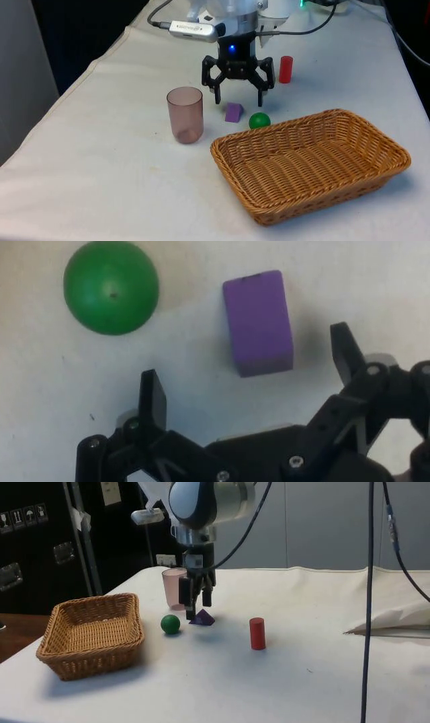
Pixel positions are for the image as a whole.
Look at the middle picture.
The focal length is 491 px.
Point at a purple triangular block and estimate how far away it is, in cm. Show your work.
Location: (259, 323)
Edge pixels: (250, 276), (267, 373)
Size in the image = √((267 - 250)² + (373 - 276)²) = 98 px
Real size ≈ 5.2 cm
Distance = focal length · real size / size in the image = 491 · 5.2 / 98 = 26.1 cm
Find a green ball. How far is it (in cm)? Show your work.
Location: (111, 287)
Edge pixels: (63, 287), (158, 287)
Size in the image = 158 - 63 = 95 px
Real size ≈ 4.3 cm
Distance = focal length · real size / size in the image = 491 · 4.3 / 95 = 22.2 cm
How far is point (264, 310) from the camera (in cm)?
23.7
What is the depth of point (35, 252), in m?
0.245
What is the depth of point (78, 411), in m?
0.308
